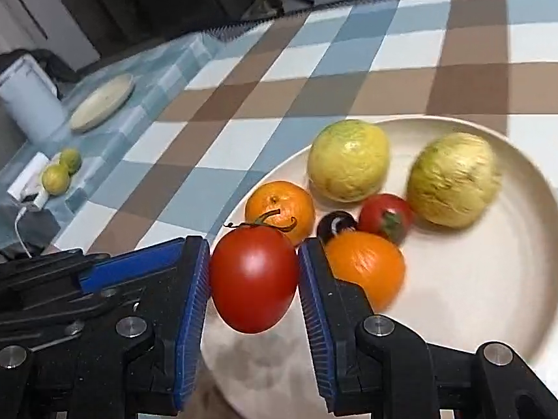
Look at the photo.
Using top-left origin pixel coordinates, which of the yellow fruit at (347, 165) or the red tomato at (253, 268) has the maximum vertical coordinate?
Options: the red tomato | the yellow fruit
the red tomato
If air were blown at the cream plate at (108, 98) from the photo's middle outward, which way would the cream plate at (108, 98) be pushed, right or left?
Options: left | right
left
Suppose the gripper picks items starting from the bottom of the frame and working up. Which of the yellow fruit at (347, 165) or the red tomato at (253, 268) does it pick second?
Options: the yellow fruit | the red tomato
the yellow fruit
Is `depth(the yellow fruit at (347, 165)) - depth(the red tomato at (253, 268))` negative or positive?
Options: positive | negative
positive
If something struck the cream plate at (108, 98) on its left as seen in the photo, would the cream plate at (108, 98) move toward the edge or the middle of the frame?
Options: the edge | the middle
the middle
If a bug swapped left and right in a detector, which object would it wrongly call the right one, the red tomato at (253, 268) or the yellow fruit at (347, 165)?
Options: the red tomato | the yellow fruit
the red tomato
